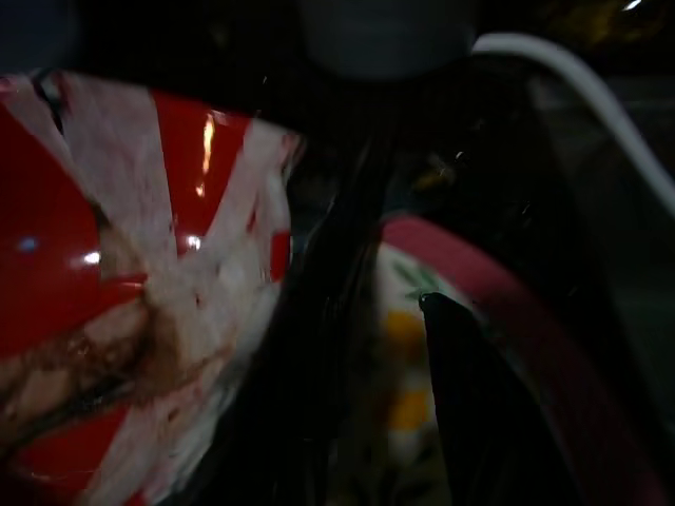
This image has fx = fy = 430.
Question: Who's farther from the camera here, the spot at column 118, row 444 or the spot at column 112, row 305?
Answer: the spot at column 112, row 305

Question: Check whether the spot at column 377, row 119 lies at a greater depth than the spot at column 37, row 376. Yes or no?
Answer: yes

Question: Of the spot at column 571, row 80 and the spot at column 138, row 267, which has the smaller depth?
Answer: the spot at column 138, row 267

Question: Range to the spot at column 148, row 412 in cm?
Answer: approx. 13.3 centimetres

Question: how far is the spot at column 138, row 267 from the spot at column 118, row 444 in real life
Measure in cm.
Answer: approx. 6.4 centimetres

